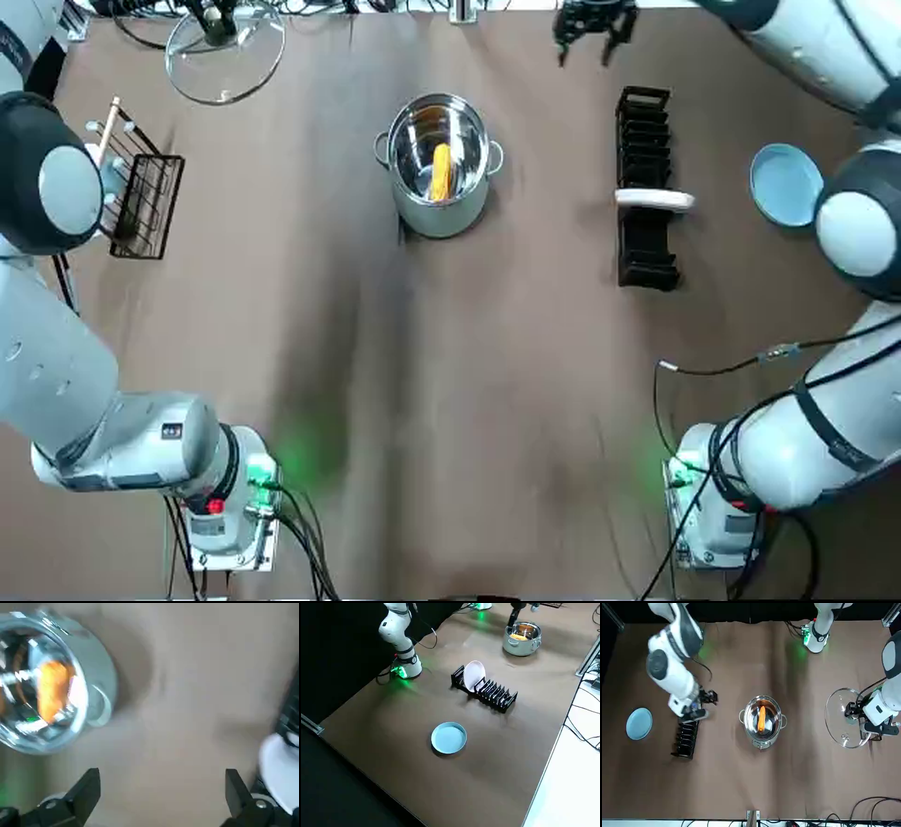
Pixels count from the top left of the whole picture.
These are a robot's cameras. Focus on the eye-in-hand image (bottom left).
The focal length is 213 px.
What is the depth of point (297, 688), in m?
0.385
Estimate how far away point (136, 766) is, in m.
0.508
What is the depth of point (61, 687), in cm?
43.2
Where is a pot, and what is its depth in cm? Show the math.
Position in the image: (97, 665)
Opposite edges: (58, 614), (58, 751)
Apparent span = 751 - 614 = 137 px
Real span ≈ 25.8 cm
Distance from the camera = focal length · real span / apparent span = 213 · 25.8 / 137 = 40.1 cm
